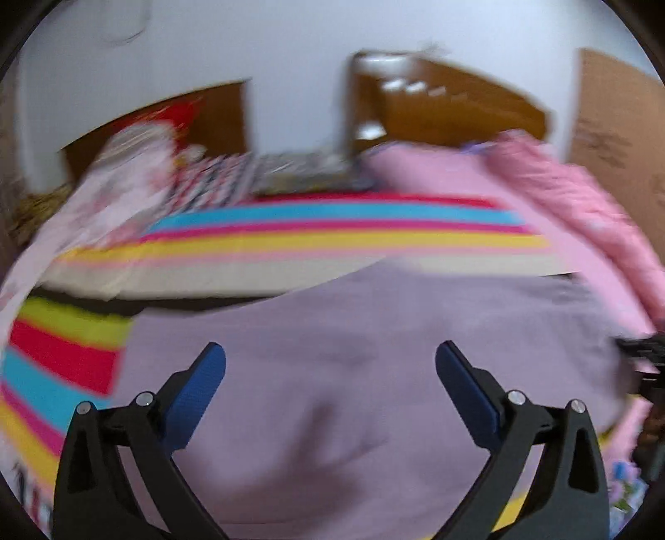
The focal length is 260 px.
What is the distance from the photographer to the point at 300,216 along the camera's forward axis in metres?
0.415

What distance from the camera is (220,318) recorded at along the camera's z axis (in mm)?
253

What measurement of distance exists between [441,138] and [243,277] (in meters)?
1.493

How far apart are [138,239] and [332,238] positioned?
350 mm

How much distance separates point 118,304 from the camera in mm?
255

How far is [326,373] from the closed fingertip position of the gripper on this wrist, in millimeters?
99

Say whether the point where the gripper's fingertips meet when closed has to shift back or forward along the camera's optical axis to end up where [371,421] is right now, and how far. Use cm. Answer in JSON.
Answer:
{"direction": "forward", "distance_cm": 4.9}

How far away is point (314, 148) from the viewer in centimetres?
140.7

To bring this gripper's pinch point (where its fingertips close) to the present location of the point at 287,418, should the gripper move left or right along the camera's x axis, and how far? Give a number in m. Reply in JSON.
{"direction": "left", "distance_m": 0.035}

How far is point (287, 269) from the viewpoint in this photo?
315mm

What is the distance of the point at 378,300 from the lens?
27.7 centimetres

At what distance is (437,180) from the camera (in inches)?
33.75

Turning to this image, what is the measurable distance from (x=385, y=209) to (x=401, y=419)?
35.1 centimetres

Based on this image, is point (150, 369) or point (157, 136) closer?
point (150, 369)

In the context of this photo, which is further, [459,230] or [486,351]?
[459,230]

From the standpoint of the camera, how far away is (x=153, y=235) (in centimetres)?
37.6

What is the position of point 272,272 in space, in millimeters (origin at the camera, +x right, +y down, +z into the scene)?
(-72, -2, 310)

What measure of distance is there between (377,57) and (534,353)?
151.1cm

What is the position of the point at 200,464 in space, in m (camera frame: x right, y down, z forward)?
(-0.103, 0.150, 0.141)

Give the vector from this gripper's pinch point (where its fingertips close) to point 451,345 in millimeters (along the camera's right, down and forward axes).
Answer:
(51, -4, -33)

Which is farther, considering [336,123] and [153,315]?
[336,123]

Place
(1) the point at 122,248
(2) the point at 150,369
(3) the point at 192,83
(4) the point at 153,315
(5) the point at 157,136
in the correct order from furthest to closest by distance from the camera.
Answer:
(3) the point at 192,83, (5) the point at 157,136, (1) the point at 122,248, (4) the point at 153,315, (2) the point at 150,369

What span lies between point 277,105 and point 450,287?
4.558 ft

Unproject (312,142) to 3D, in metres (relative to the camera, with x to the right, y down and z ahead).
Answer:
(-0.116, -0.780, 1.378)

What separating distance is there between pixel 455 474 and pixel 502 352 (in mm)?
140

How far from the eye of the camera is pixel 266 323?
252mm

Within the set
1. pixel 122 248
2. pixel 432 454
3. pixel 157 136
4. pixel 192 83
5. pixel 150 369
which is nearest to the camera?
pixel 432 454
